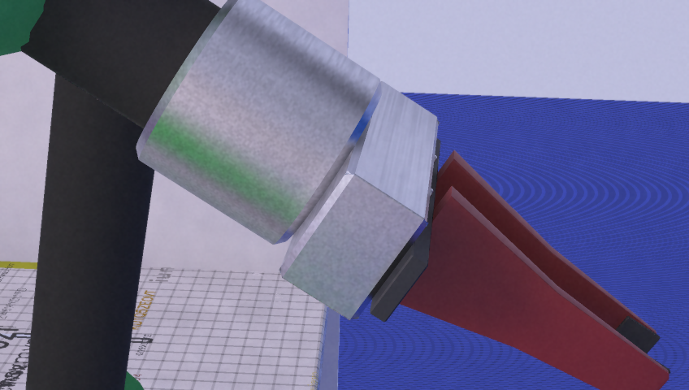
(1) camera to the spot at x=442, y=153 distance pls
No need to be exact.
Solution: 400 cm
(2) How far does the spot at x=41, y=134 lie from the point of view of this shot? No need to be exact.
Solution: 110 cm
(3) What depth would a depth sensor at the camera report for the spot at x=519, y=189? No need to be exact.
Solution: 365 cm
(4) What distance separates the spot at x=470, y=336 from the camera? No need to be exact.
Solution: 263 cm
